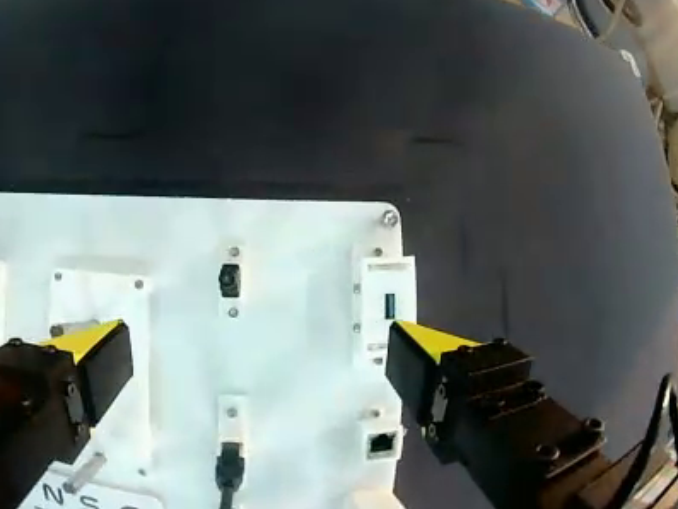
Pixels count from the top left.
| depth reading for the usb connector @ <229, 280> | 163 mm |
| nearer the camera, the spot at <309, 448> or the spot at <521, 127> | the spot at <309, 448> |
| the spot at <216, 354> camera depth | 176 mm |
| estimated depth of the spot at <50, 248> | 159 mm |
